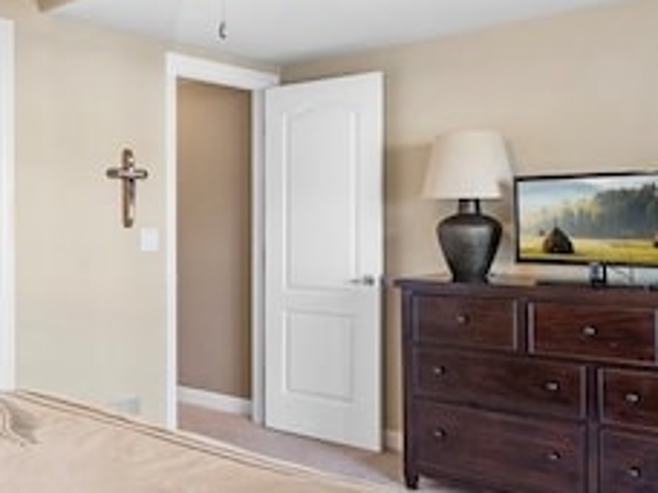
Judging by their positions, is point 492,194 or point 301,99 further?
point 301,99

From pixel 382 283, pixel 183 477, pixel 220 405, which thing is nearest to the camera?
pixel 183 477

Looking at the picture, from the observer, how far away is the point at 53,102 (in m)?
3.43

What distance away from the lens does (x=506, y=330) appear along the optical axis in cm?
345

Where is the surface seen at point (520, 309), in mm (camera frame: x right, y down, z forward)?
(739, 252, 3416)

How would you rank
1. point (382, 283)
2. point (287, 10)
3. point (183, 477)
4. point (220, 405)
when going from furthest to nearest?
point (220, 405)
point (382, 283)
point (287, 10)
point (183, 477)

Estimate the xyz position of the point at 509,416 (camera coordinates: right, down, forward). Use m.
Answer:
(0.70, 0.70, 3.48)

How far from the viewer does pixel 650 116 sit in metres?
3.67

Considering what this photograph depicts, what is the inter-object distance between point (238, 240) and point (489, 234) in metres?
1.92

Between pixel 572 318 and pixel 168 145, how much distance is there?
2055 mm

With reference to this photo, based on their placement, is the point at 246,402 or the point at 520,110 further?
the point at 246,402

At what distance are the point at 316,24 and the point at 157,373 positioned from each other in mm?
1907

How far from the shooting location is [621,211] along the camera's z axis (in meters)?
3.54

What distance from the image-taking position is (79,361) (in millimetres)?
3583

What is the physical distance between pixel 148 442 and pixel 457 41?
298 cm

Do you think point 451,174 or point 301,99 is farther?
point 301,99

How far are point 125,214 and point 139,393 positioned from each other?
0.90 meters

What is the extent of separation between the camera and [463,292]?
3.54 metres

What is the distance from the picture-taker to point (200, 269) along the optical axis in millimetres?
5298

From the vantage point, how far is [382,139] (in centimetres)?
430

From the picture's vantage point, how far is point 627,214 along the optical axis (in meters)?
3.53

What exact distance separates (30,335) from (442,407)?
1852mm

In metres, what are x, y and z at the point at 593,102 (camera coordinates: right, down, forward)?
(1.13, -0.65, 3.79)
